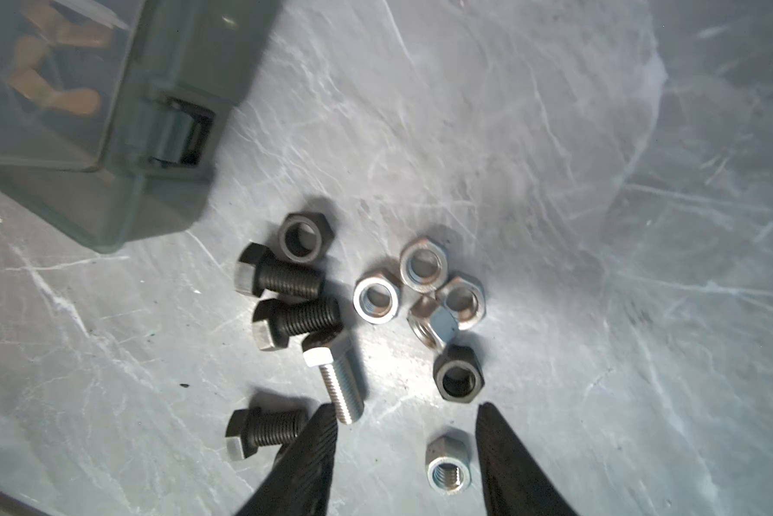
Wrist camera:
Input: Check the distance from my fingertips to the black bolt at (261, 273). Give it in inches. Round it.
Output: 4 in
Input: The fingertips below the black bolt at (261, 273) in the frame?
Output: yes
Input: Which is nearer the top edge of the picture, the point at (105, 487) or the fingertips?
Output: the fingertips
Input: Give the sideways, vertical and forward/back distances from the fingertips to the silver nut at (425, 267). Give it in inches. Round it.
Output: 0 in to the right, 1 in up, 3 in forward
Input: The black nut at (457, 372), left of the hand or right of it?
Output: right
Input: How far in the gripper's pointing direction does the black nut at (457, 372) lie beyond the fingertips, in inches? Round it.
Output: 2 in
